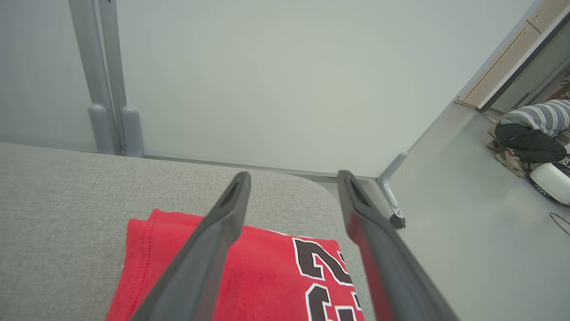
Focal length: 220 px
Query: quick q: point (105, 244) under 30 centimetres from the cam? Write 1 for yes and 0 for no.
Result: 1
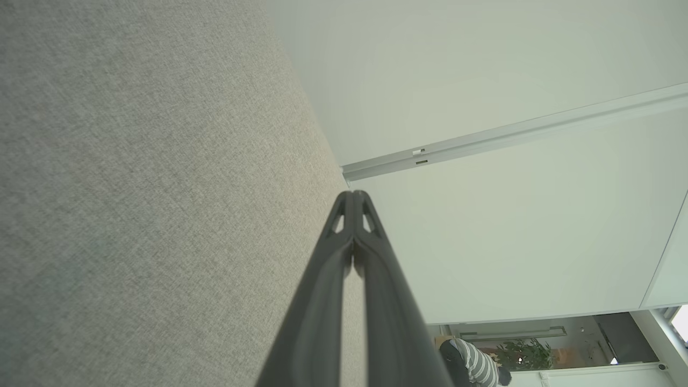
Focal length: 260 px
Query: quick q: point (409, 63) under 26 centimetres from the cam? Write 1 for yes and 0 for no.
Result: 0
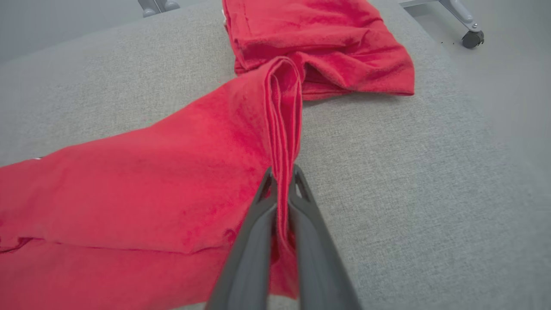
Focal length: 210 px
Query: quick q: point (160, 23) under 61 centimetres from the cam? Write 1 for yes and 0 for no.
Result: 1
